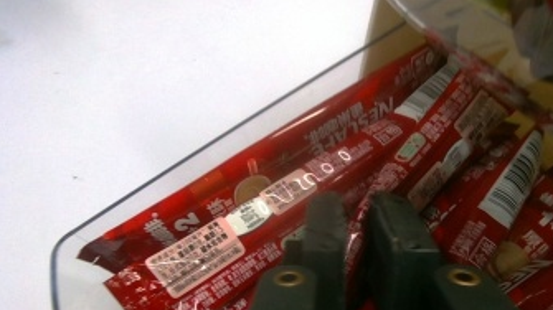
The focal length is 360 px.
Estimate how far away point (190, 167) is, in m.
0.192
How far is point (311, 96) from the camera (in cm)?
23.1
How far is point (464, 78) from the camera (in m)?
0.133
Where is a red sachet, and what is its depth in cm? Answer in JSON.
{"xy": [233, 183], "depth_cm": 11.3}
